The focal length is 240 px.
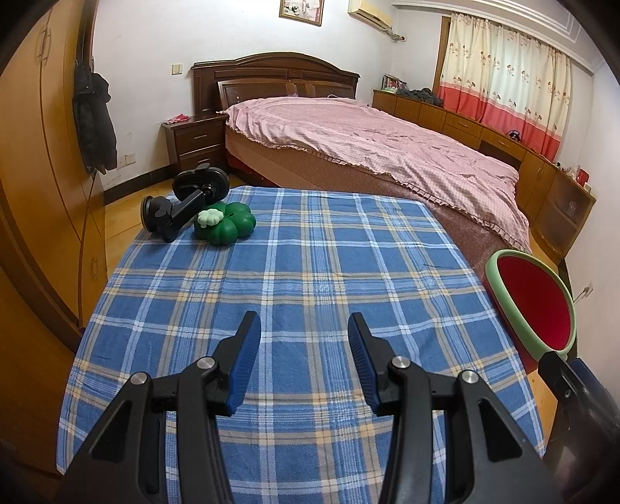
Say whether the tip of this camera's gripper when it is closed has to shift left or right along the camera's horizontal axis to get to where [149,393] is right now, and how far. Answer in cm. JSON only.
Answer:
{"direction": "left", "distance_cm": 5.2}

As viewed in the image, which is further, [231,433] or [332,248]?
[332,248]

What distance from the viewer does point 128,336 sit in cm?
20.3

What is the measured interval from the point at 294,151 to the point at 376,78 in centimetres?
284.5

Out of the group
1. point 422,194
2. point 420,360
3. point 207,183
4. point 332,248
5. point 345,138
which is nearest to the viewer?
point 420,360

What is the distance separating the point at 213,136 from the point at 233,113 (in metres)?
0.231

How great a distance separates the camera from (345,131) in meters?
1.296

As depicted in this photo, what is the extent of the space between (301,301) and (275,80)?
7.570 ft

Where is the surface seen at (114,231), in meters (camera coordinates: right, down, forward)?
(-1.269, -0.165, 1.180)

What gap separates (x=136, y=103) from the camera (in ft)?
3.809

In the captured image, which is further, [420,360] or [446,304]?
[446,304]

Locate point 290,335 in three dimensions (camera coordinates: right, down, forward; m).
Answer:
(-0.017, 0.080, 0.234)

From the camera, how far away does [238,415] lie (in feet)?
0.547

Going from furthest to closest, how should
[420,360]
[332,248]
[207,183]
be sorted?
1. [207,183]
2. [332,248]
3. [420,360]

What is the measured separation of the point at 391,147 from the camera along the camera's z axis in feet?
3.623

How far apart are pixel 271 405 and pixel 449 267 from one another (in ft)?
1.042

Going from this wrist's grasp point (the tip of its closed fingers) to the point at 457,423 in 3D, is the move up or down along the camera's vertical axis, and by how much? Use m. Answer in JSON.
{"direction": "down", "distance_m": 0.018}

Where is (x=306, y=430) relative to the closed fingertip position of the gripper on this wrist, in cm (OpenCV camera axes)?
(-0.1, 11.1, 3.2)

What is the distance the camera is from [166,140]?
1482 mm

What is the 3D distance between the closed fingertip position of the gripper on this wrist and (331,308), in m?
0.137

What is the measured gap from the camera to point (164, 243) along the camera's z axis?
1.059 feet

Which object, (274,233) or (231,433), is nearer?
(231,433)

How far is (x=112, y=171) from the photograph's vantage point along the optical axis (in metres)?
1.330

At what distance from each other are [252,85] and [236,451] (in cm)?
230.5

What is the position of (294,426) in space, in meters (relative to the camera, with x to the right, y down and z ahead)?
(-0.011, 0.143, 0.164)

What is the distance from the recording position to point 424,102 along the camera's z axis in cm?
237.4

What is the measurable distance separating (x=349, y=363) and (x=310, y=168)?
1037 millimetres
